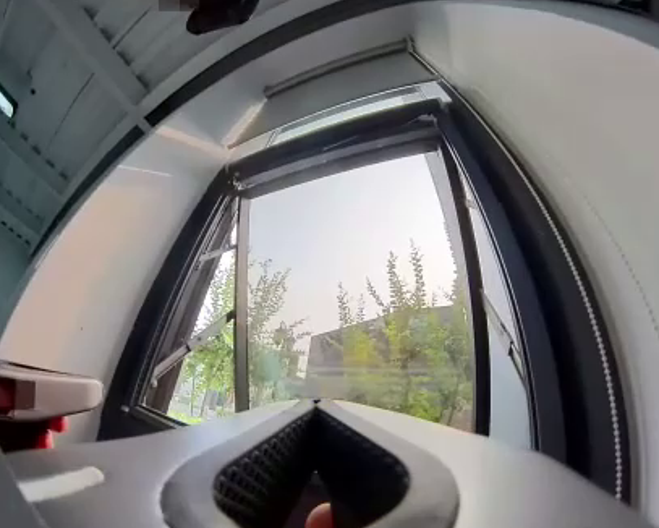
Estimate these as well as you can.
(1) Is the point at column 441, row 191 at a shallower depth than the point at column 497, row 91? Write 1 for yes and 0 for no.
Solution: 0
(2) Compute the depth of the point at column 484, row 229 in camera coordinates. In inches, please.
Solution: 13.4 inches
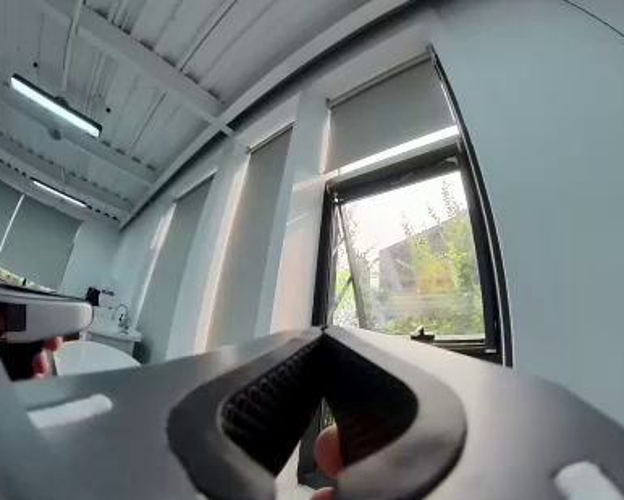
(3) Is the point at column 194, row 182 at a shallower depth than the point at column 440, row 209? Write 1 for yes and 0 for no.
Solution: 0
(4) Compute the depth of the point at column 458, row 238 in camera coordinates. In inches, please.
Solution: 39.0 inches
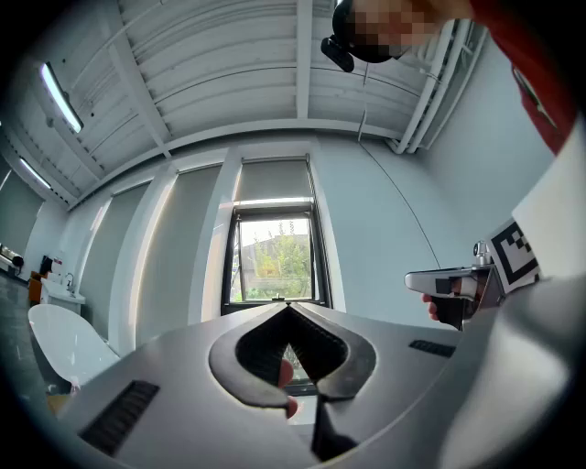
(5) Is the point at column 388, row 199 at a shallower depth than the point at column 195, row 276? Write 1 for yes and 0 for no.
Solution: 0
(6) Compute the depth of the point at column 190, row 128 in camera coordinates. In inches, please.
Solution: 47.8 inches
